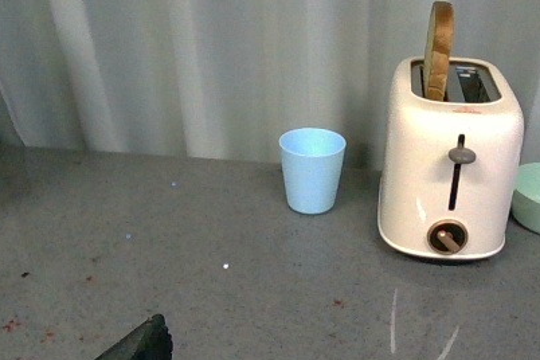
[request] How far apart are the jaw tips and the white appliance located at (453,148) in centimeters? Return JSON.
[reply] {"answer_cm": 40.3}
